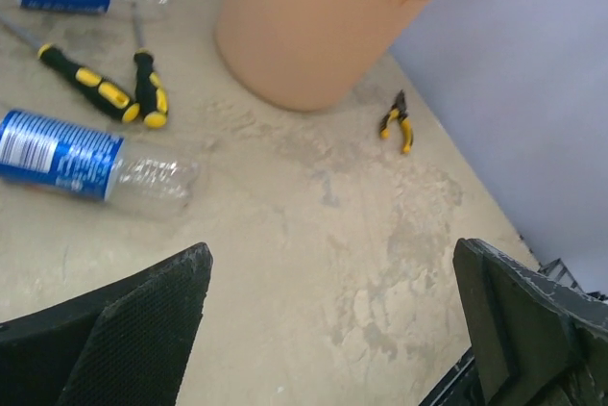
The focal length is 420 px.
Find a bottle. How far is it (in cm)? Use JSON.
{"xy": [14, 145], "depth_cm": 30.1}
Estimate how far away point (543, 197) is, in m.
0.753
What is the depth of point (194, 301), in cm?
12.8
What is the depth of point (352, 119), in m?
0.645
